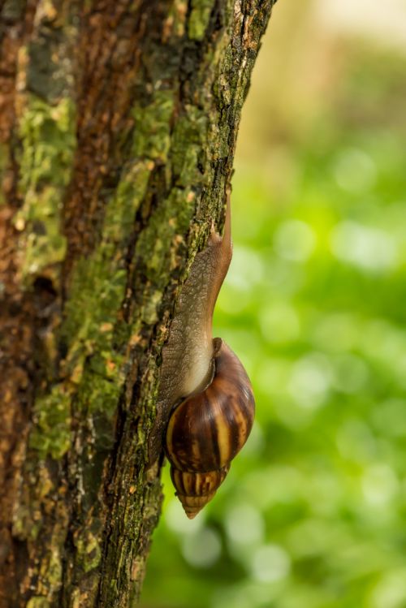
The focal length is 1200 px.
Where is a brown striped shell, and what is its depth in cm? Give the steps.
Pixel: (209, 431)
Edge pixels: (183, 507), (235, 355)
Apparent size = √((235 − 183)² + (507 − 355)²) = 161 px
True size ≈ 6.2 cm
Depth = focal length × true size ÷ apparent size = 1200 × 6.2 ÷ 161 = 46.2 cm
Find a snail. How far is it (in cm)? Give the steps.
Pixel: (201, 385)
Edge pixels: (194, 516), (228, 192)
Apparent size = √((228 − 194)² + (516 − 192)²) = 326 px
True size ≈ 12.7 cm
Depth = focal length × true size ÷ apparent size = 1200 × 12.7 ÷ 326 = 46.7 cm
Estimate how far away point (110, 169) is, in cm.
36.6
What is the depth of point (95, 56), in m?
0.357
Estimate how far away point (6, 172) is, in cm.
35.4
